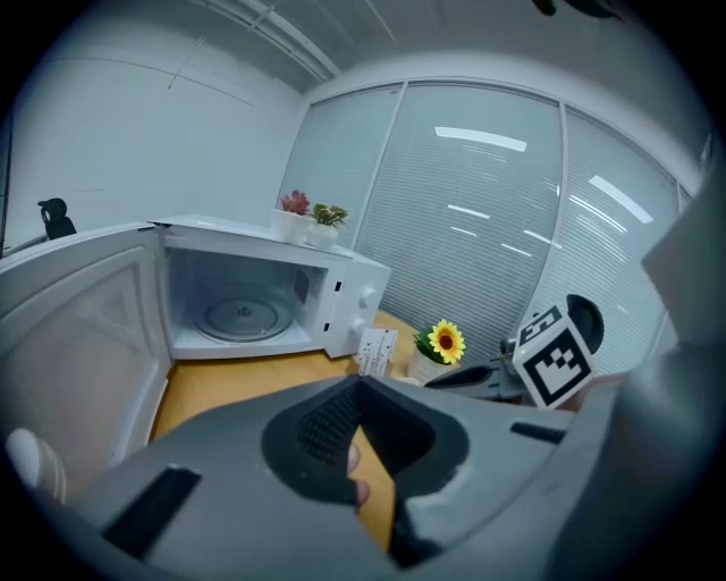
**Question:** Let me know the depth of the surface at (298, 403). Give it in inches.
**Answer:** 2.4 in

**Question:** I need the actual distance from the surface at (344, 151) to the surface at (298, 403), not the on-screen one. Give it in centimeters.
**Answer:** 155.5 cm

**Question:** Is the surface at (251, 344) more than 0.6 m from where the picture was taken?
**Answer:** No

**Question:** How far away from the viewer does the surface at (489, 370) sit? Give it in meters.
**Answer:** 0.174 m

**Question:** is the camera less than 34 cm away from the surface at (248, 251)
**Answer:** Yes

